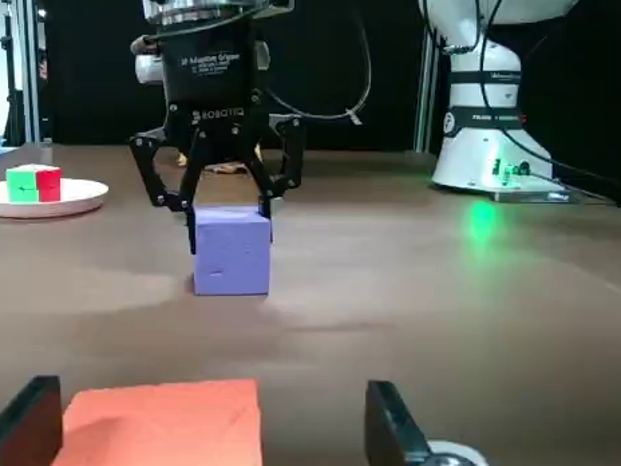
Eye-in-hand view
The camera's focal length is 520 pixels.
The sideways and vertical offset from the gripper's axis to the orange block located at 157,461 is 0.6 inches to the left and 0.4 inches down.
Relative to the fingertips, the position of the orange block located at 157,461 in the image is lower.
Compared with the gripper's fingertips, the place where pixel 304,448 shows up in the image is lower.
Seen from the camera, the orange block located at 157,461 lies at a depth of 5.4 inches.
